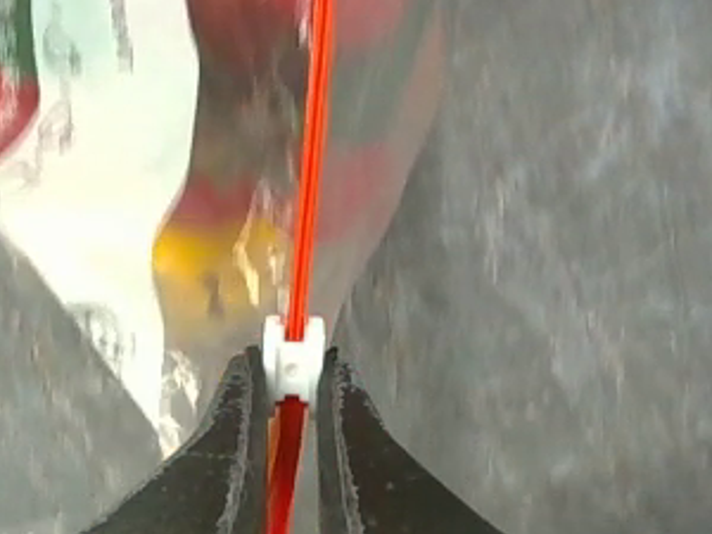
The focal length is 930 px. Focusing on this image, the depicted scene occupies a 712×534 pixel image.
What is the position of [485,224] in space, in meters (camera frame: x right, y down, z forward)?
(0.052, -0.018, 0.383)

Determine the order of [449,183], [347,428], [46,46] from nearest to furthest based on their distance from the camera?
[347,428] < [46,46] < [449,183]

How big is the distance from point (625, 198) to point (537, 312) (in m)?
0.063

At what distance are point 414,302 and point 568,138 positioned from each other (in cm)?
9.7

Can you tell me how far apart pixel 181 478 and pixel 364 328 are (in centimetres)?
27.1

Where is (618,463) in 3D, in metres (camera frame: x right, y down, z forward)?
(0.108, 0.081, 0.388)

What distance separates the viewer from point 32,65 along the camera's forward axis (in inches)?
7.60

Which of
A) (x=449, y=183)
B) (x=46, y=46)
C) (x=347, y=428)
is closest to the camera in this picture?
(x=347, y=428)

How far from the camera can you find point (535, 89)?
0.393m

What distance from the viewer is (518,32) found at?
39.3 centimetres

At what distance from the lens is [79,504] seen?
33.9 cm

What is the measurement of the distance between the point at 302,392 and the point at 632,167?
0.975 ft

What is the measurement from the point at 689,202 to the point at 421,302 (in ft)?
0.419

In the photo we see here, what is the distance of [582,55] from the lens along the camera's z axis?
39.9 cm

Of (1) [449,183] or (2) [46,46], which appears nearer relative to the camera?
(2) [46,46]

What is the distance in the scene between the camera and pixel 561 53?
397mm

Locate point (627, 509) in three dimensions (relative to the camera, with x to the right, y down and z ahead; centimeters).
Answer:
(11.1, 9.9, 38.7)

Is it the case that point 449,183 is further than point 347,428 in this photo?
Yes

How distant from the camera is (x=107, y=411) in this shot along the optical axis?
344 mm

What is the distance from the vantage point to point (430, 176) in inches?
14.95

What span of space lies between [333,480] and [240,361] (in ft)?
0.153

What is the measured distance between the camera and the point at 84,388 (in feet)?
1.124
